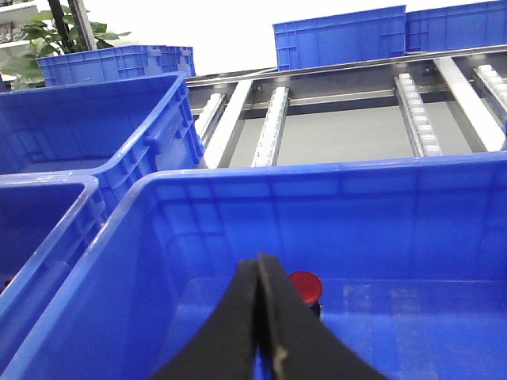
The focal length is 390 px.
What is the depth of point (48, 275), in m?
0.35
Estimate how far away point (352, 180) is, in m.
0.38
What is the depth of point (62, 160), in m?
0.85
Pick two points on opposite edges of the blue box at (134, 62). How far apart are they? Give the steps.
Real size ~ 69.8 cm
Endpoints: (41, 69), (193, 58)
Size in pixels = sqrt((193 - 41)**2 + (69 - 58)**2) = 152 px
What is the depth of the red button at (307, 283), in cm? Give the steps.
Real size ~ 3.3 cm
Endpoints: (299, 271), (318, 299)
Size in pixels = sqrt((318 - 299)**2 + (299 - 271)**2) = 34 px
Distance from the camera = focal length * real size / size in pixels = 390 * 3.3 / 34 = 37.9 cm
